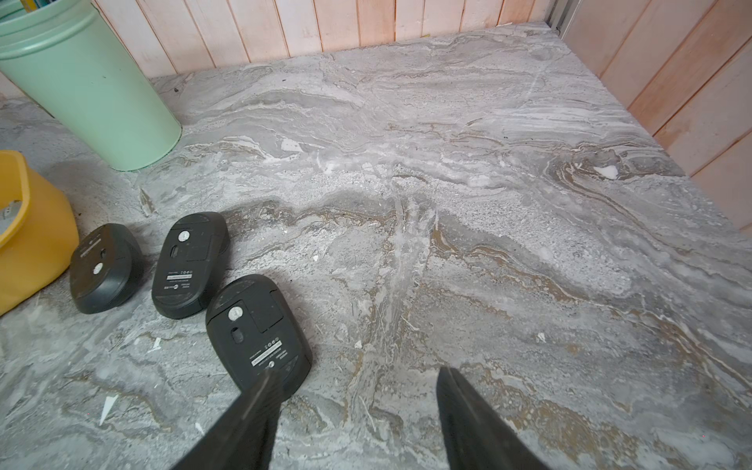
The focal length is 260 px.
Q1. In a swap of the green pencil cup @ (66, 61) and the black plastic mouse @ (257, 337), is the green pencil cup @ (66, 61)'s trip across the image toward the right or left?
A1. right

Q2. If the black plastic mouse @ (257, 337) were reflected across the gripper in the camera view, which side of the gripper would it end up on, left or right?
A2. right

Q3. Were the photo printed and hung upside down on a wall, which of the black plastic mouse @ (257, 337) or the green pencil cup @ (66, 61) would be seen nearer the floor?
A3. the green pencil cup

